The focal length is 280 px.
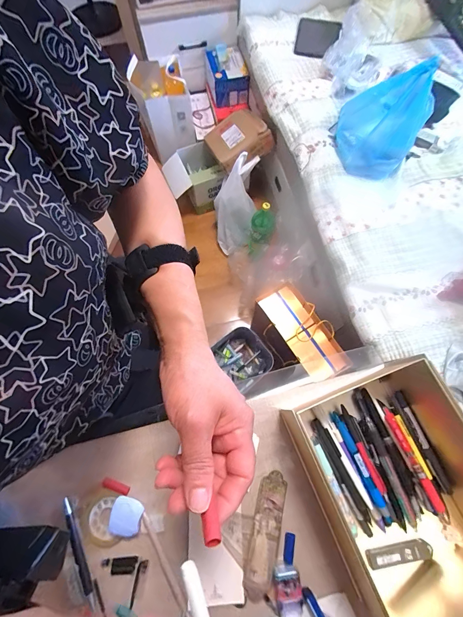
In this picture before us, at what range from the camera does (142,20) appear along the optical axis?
1.187 metres

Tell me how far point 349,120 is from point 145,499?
1.120 metres

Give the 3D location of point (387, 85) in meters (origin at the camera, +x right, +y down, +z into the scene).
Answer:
(0.437, -0.624, 0.786)

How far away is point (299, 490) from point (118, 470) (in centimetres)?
25.5

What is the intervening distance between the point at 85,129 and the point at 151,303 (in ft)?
0.456

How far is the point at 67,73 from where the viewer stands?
186 millimetres

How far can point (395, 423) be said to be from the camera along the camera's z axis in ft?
1.278

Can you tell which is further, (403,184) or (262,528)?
(403,184)

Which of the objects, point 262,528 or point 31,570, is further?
point 262,528

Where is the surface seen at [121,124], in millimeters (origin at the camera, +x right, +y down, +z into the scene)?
(-86, -144, 220)

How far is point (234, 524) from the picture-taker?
0.371m

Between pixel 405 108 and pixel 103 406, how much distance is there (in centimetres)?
109.5

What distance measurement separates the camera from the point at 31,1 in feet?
0.535

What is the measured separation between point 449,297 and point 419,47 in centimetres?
97.2

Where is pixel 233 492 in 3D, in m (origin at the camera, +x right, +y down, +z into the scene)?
(0.002, 0.133, 0.203)

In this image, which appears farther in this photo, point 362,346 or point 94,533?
point 362,346

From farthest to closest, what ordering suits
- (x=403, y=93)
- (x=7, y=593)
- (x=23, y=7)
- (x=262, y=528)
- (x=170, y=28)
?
(x=170, y=28) → (x=403, y=93) → (x=262, y=528) → (x=7, y=593) → (x=23, y=7)

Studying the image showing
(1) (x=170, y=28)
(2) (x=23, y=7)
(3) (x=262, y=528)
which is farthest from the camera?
(1) (x=170, y=28)

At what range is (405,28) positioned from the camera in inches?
42.74

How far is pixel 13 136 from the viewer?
0.155 meters

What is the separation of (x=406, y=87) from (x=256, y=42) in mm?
705

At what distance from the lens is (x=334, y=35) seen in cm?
113.6

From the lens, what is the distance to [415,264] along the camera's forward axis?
827 millimetres
